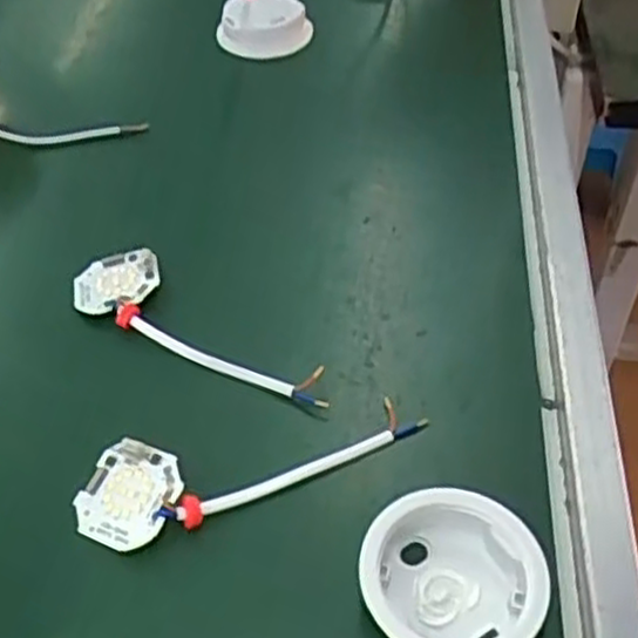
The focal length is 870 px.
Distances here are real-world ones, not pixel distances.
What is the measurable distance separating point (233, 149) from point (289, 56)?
0.324 feet

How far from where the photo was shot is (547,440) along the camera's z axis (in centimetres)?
42.6

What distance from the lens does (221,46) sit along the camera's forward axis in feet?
2.161

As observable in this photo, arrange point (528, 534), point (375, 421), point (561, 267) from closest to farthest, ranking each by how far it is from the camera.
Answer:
point (528, 534)
point (375, 421)
point (561, 267)

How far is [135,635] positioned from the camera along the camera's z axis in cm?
35.1

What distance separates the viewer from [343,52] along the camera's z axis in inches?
25.64

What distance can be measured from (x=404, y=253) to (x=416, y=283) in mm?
25

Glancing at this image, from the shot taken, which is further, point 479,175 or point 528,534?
point 479,175

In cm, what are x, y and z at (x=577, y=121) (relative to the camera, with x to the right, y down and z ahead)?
(24.2, -18.6, 82.5)

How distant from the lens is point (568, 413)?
429mm

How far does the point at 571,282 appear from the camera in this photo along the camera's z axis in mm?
470

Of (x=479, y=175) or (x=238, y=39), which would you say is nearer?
(x=479, y=175)

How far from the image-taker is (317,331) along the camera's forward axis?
0.466m

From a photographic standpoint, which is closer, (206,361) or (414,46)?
(206,361)

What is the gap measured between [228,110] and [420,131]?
14.0 centimetres

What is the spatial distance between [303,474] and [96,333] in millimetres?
145

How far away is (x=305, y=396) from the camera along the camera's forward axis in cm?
43.0

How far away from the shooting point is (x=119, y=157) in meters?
0.577

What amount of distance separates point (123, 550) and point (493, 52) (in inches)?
17.07

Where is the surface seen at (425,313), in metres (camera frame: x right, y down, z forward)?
(0.057, -0.003, 0.475)

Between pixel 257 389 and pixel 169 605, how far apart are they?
119mm

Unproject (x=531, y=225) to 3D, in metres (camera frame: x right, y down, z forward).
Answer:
(0.126, -0.055, 0.521)

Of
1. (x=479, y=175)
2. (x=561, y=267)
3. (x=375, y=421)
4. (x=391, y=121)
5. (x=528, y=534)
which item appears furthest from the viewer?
(x=391, y=121)
